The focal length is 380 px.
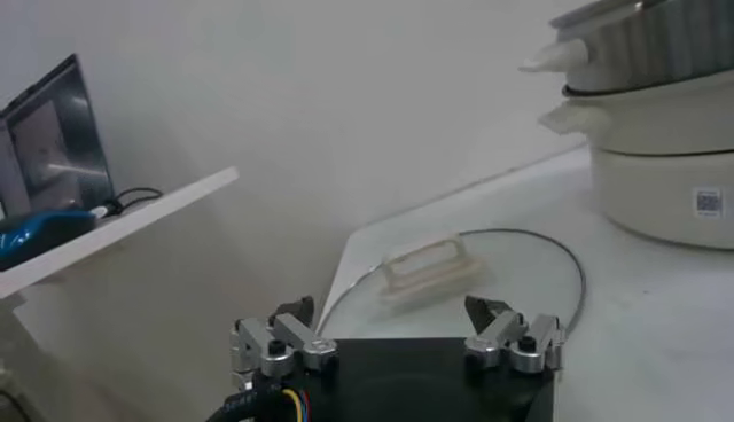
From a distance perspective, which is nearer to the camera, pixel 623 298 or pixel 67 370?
pixel 623 298

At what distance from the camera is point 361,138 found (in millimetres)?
697

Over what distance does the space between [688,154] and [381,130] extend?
1.545 ft

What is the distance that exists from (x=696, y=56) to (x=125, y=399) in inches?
49.58

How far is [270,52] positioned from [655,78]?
1.877 ft

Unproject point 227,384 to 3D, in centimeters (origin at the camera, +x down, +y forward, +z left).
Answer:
(41.3, 92.8, 34.4)

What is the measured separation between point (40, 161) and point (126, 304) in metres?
0.37

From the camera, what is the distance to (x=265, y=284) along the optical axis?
2.695 ft

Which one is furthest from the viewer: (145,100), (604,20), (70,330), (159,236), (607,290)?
(70,330)

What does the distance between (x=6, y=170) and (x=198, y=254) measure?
0.39m

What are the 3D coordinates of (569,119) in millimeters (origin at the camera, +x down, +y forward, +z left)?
(-91, 353, -190)

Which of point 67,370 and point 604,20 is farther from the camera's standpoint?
point 67,370

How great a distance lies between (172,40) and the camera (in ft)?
2.19

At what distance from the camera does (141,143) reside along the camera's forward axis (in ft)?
2.43

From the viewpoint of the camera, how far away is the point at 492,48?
2.057ft

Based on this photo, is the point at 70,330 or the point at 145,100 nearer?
the point at 145,100

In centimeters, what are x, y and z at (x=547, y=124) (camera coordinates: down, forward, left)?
(-9.4, 38.2, -18.3)

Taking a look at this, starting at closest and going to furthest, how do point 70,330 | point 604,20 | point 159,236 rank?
1. point 604,20
2. point 159,236
3. point 70,330

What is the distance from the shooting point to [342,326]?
1.453ft

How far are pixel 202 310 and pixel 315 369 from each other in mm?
796

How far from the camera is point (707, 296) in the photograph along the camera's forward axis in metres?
0.28

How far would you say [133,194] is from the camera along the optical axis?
77.2 centimetres

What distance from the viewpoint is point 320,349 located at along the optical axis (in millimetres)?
165
